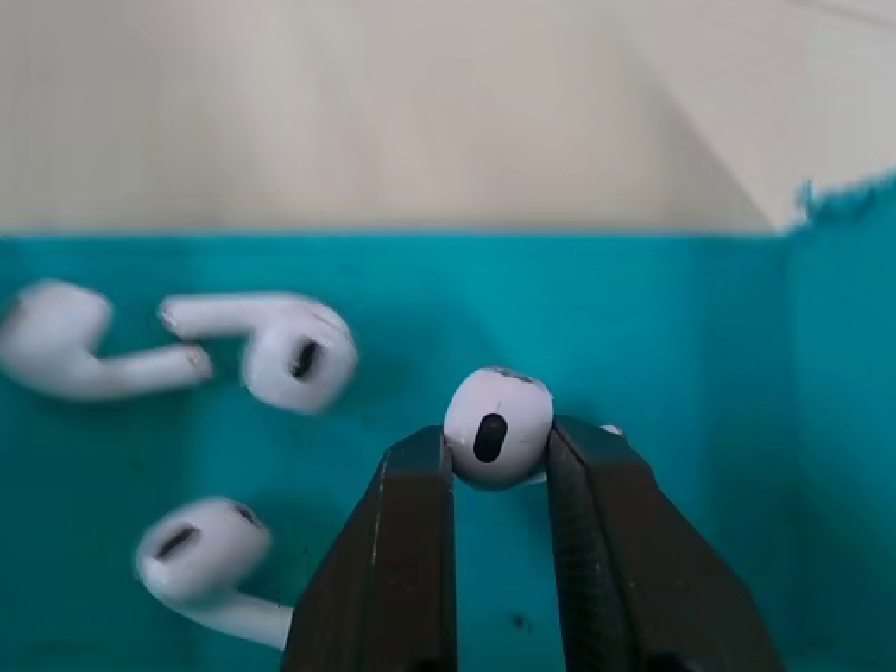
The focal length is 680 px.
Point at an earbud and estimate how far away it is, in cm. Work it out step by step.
Position in the image: (199, 551)
Endpoints: (202, 624), (241, 504)
Span in the image = √((241 − 202)² + (624 − 504)²) = 126 px
True span ≈ 2.0 cm
Depth = focal length × true span / span in the image = 680 × 2.0 / 126 = 10.8 cm
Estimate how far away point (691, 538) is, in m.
0.067
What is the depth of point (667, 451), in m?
0.123
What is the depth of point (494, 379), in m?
0.099
